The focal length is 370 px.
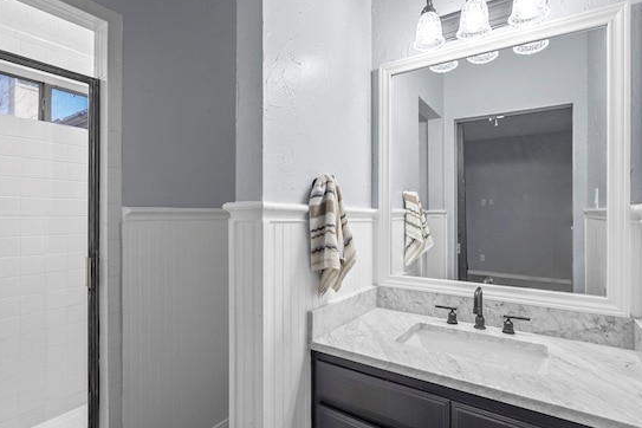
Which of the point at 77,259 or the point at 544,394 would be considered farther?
the point at 77,259

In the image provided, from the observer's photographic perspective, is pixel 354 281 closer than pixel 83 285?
Yes

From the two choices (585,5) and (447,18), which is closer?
(585,5)

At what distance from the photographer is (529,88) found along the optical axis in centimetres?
147

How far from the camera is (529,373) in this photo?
118cm

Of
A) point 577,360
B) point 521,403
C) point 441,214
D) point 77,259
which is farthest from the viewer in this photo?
point 77,259

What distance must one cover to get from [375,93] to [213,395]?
1855mm

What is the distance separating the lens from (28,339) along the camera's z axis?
2252mm

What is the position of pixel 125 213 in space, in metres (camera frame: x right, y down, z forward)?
(-0.88, 0.00, 1.67)

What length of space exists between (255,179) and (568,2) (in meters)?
1.34

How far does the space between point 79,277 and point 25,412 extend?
81 centimetres

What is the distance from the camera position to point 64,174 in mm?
2364

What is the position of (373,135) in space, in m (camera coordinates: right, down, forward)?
(0.26, -0.39, 1.82)

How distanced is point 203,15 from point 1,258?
1.80 meters

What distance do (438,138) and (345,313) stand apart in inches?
35.4

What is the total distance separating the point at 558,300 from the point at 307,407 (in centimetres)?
103

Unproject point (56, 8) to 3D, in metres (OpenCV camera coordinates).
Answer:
(-1.03, -0.80, 1.43)

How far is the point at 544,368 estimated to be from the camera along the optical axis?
1.18m

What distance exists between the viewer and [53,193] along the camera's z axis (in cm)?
233

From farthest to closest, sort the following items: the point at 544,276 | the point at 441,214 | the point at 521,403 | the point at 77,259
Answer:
the point at 77,259 → the point at 441,214 → the point at 544,276 → the point at 521,403

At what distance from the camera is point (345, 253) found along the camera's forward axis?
1.42 m

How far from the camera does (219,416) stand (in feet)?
6.95

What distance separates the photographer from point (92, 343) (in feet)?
5.42
